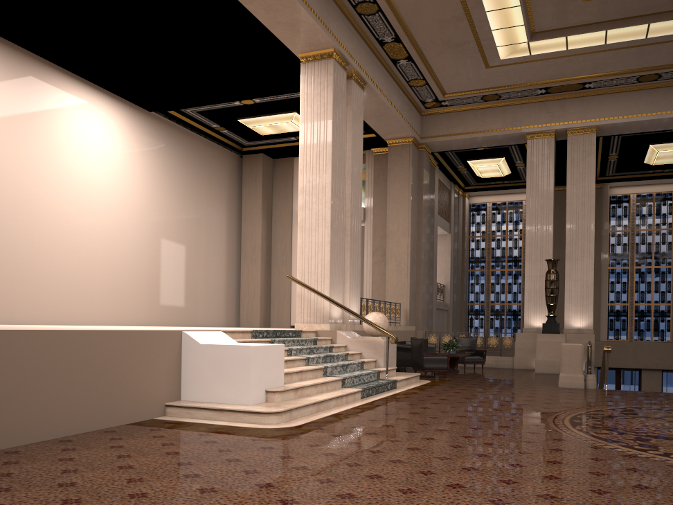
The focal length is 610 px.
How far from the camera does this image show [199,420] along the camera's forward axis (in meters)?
6.37

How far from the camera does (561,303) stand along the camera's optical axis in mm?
22407

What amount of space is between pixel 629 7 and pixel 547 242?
5.88 meters

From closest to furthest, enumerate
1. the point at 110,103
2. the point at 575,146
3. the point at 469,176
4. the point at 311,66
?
the point at 311,66 < the point at 110,103 < the point at 575,146 < the point at 469,176

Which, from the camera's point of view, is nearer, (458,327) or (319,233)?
(319,233)

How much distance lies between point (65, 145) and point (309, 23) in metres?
5.85

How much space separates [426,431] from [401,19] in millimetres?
9585

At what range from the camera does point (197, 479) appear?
3923 mm

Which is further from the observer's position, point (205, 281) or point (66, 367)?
point (205, 281)

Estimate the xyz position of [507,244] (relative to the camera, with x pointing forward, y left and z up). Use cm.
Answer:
(2405, -666, 31)

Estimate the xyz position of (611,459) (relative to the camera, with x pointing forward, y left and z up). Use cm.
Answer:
(480, -223, -167)

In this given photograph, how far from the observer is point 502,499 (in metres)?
3.58

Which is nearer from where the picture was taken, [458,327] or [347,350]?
[347,350]

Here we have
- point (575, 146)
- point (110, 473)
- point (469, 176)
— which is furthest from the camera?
point (469, 176)

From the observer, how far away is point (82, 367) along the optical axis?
5.61 m

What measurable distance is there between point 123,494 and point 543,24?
42.5 ft

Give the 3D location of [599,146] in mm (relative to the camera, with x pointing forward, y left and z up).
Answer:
(18473, -7744, 3081)

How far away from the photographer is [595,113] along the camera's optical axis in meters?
16.3

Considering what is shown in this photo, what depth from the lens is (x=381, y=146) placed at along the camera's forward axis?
60.4ft

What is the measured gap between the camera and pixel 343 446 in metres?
5.14

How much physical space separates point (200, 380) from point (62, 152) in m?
8.29

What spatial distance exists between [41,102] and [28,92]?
12.8 inches

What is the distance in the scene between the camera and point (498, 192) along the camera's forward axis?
24.2 m
